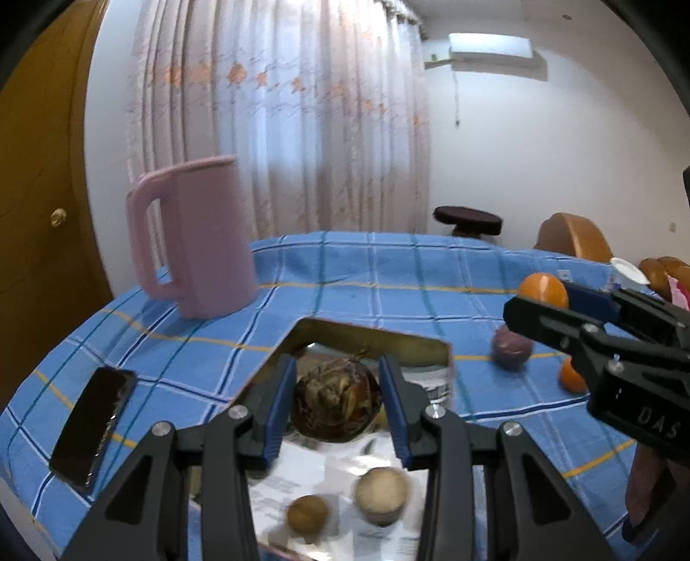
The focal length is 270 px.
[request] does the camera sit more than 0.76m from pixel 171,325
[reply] no
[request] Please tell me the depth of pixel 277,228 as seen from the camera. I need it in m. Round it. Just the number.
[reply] 1.23
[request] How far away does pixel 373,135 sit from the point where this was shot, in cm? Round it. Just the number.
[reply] 151
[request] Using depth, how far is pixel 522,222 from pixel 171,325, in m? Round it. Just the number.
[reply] 2.72
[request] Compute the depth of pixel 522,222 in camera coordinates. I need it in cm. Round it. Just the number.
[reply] 200
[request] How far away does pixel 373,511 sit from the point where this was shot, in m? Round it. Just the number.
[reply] 0.11
